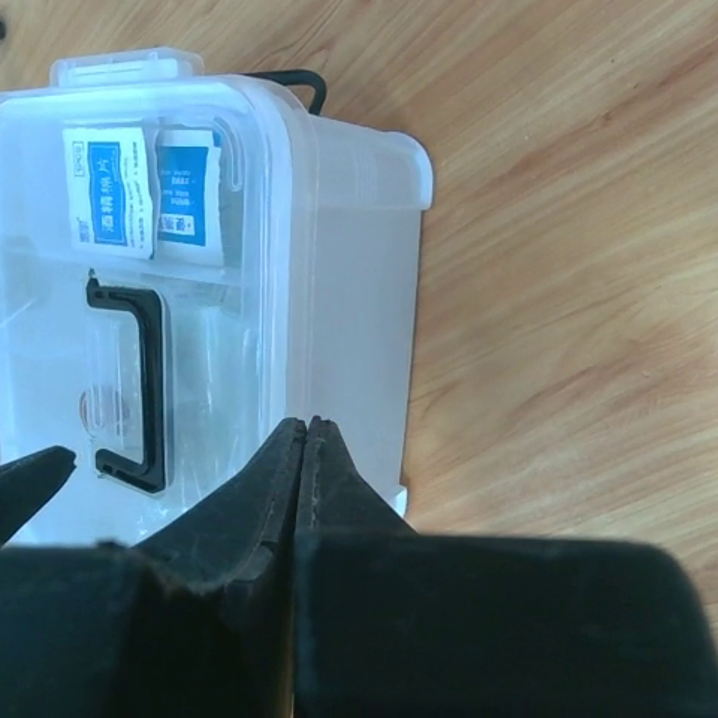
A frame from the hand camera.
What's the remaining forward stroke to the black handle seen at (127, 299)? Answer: 82 millimeters
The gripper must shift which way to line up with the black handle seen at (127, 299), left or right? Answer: left
